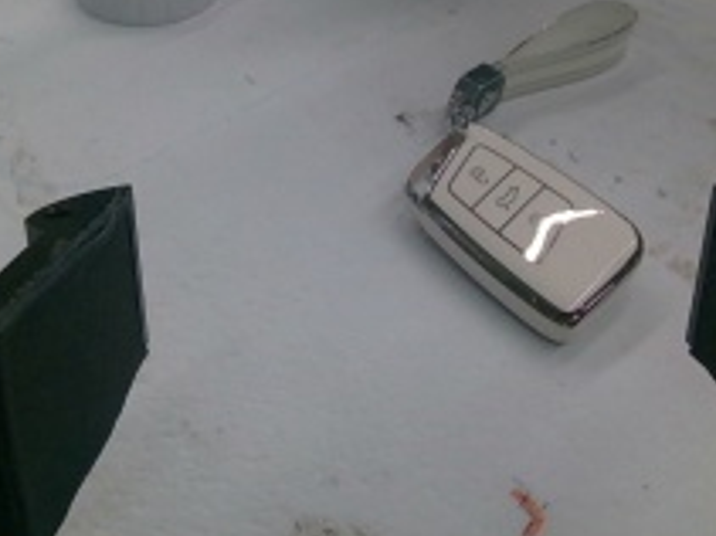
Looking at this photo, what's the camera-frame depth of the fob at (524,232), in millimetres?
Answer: 199 mm
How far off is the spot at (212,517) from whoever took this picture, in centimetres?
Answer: 16.4 cm
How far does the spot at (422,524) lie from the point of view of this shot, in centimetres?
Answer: 16.6 cm
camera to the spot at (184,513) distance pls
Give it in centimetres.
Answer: 16.5 cm
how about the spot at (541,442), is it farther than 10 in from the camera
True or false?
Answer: False
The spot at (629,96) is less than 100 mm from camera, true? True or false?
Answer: False
